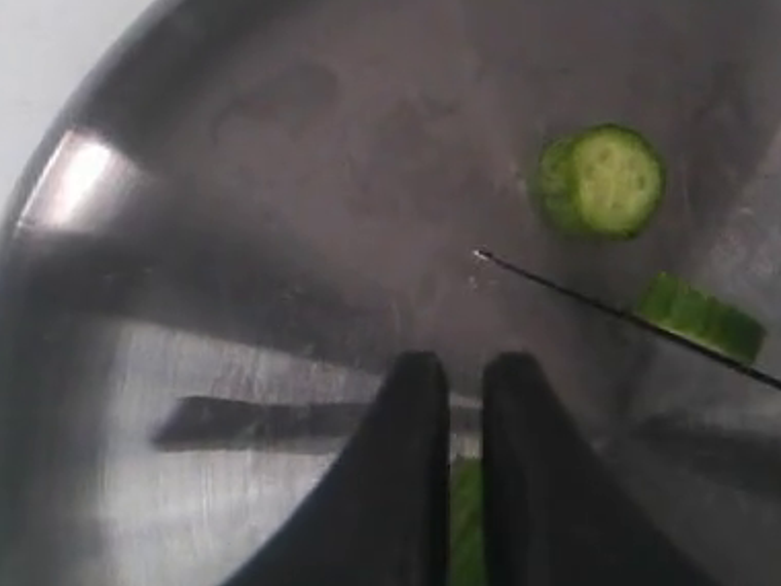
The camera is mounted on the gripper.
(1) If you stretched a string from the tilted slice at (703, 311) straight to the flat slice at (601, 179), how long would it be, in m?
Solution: 0.04 m.
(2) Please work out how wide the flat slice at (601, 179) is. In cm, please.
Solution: 3 cm.
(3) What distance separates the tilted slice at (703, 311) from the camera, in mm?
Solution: 226 mm.
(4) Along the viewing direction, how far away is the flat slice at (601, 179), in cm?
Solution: 21 cm.
